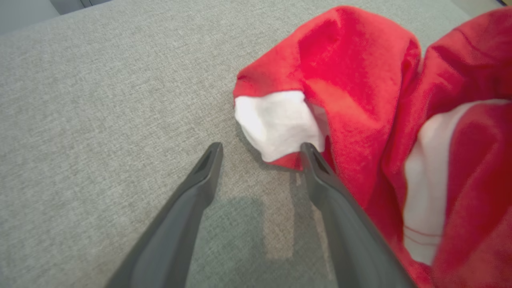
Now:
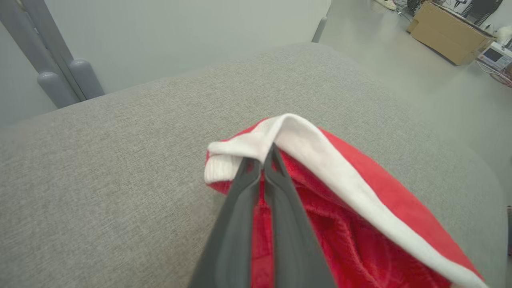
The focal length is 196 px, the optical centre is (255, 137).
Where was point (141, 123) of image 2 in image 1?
[179, 19]
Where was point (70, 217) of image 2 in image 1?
[106, 113]
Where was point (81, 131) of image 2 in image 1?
[107, 25]
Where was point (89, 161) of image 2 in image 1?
[122, 55]
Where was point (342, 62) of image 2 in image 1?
out of view
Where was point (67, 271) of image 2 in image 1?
[109, 173]
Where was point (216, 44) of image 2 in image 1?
out of view
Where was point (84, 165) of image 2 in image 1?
[116, 59]
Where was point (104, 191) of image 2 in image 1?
[145, 87]
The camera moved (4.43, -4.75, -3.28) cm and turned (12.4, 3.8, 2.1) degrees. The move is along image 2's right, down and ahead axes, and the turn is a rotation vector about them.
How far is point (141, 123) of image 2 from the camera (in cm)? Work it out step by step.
Match in image 1: (179, 19)
Lens distortion: small
Corrected for the turn = (179, 19) rotated by (-12.4, -3.8, -2.1) degrees = (169, 71)
Shift in y = 71 − 123 = -52 px
Pixels from centre = 71 − 137 = -66 px
Depth = (focal length × move down − pixels from centre × move ahead) ÷ shift = (196 × (-4.75) − (-66) × (-3.28)) ÷ (-52) = (-931 − 216.48) ÷ (-52) = -1147.48 ÷ (-52) = 22.1 cm
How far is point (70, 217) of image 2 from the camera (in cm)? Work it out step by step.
Match in image 1: (106, 113)
Lens distortion: too large to triangulate
Depth ≈ 14.3 cm
